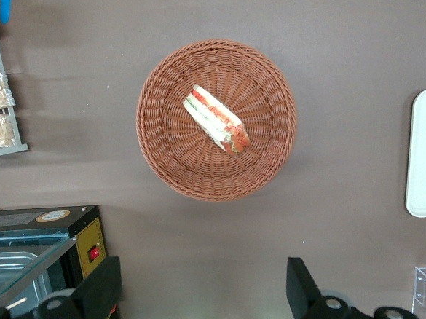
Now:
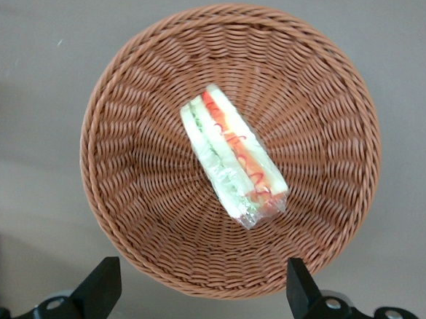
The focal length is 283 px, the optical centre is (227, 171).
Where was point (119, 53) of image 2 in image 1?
[145, 83]
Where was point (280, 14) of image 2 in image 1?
[219, 40]
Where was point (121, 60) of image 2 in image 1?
[147, 86]
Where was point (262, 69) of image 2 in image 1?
[220, 68]
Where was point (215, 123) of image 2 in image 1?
[202, 104]
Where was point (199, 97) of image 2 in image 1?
[190, 93]
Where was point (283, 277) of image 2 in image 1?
[263, 176]
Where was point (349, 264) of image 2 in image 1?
[304, 165]
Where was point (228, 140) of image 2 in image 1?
[210, 109]
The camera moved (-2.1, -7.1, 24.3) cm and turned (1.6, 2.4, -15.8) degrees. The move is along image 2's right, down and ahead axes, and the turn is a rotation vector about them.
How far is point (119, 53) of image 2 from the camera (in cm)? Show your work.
Match in image 1: (145, 83)
Lens distortion: small
With the camera's turn undone = (145, 83) rotated by (-1.6, -2.4, 15.8) degrees = (159, 70)
Parallax in x = 159 − 119 = 40 px
Pixels from centre = 159 − 227 = -68 px
Depth = (focal length × move right − pixels from centre × move ahead) / parallax = (283 × (-2.1) − (-68) × 24.3) / 40 = (-594.3 − (-1652.4)) / 40 = 1058.1 / 40 = 26.5 cm
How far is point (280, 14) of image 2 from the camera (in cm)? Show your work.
Match in image 1: (219, 40)
Lens distortion: small
With the camera's turn undone = (219, 40) rotated by (-1.6, -2.4, 15.8) degrees = (242, 51)
Parallax in x = 242 − 280 = -38 px
Pixels from centre = 242 − 227 = 15 px
Depth = (focal length × move right − pixels from centre × move ahead) / parallax = (283 × (-2.1) − 15 × 24.3) / (-38) = (-594.3 − 364.5) / (-38) = -958.8 / (-38) = 25.2 cm
